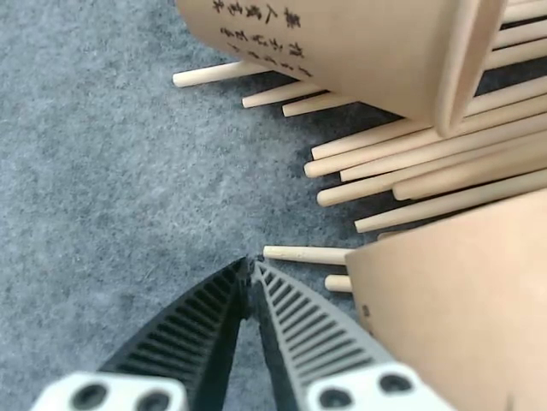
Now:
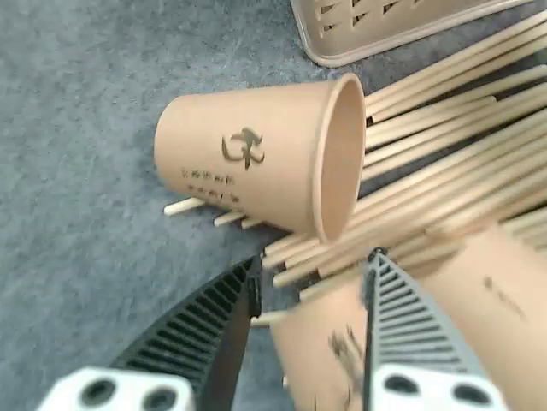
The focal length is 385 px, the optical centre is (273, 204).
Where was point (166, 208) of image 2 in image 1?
[176, 76]
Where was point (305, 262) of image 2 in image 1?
[375, 176]
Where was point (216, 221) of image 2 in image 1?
[246, 102]
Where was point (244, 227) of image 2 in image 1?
[287, 115]
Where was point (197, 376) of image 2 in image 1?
on the gripper
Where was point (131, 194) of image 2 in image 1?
[131, 54]
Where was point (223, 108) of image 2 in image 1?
out of view
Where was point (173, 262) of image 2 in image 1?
[173, 154]
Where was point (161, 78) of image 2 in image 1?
out of view
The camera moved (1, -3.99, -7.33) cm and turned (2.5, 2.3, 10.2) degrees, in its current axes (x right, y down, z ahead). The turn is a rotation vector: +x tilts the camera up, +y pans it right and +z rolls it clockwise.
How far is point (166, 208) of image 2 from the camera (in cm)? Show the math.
Same point in image 1: (176, 76)
Lens distortion: small
With the camera's turn undone = (176, 76) rotated by (-2.5, -2.3, -10.2) degrees = (141, 113)
Parallax in y = 113 - 208 = -95 px
Pixels from centre = 113 - 204 = -91 px
Depth = (focal length * move down - pixels from centre * move ahead) / parallax = (385 * (-3.99) - (-91) * (-7.33)) / (-95) = (-1536.15 - 667.03) / (-95) = -2203.18 / (-95) = 23.2 cm
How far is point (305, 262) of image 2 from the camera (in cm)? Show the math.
Same point in image 1: (375, 176)
Lens distortion: small
With the camera's turn undone = (375, 176) rotated by (-2.5, -2.3, -10.2) degrees = (353, 177)
Parallax in y = 177 - 262 = -85 px
Pixels from centre = 177 - 204 = -27 px
Depth = (focal length * move down - pixels from centre * move ahead) / parallax = (385 * (-3.99) - (-27) * (-7.33)) / (-85) = (-1536.15 - 197.91) / (-85) = -1734.06 / (-85) = 20.4 cm
